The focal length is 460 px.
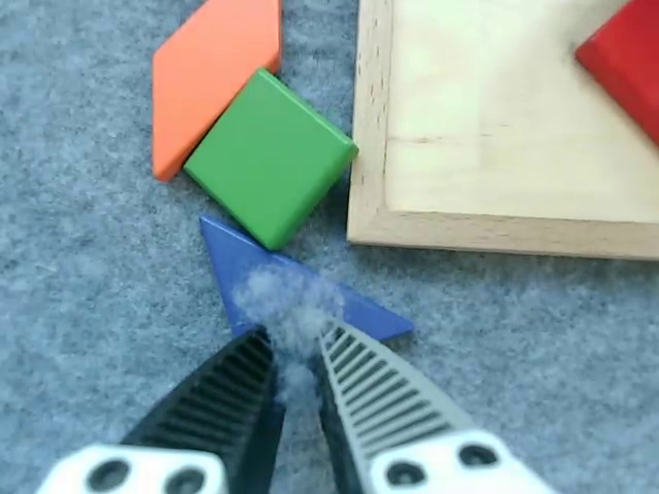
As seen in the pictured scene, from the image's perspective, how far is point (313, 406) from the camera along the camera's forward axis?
10.8 cm

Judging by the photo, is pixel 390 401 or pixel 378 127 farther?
pixel 378 127

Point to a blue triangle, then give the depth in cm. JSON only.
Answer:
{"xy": [300, 293], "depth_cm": 12.0}

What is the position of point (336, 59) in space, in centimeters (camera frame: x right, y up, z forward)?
(0.2, 5.5, 13.5)

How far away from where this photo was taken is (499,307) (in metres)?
0.129

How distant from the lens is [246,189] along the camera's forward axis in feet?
0.396

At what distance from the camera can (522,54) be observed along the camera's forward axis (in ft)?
0.432

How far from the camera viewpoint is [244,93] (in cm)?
12.4

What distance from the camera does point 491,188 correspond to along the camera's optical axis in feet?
0.421

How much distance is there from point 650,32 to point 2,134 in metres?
0.182

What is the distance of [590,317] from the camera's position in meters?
0.128

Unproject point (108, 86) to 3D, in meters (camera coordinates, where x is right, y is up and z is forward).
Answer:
(-0.064, 0.047, 0.136)

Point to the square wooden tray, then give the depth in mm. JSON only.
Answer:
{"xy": [371, 154], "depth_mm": 128}

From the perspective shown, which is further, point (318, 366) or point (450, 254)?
point (450, 254)

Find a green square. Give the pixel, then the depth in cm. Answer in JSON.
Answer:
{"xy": [270, 154], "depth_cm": 11.9}

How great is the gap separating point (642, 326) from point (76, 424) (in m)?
0.158

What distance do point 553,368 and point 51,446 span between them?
140mm

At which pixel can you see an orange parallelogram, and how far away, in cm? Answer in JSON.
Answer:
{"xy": [211, 77], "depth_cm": 12.6}

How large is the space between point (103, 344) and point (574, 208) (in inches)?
5.33

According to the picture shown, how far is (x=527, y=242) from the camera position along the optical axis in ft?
0.399
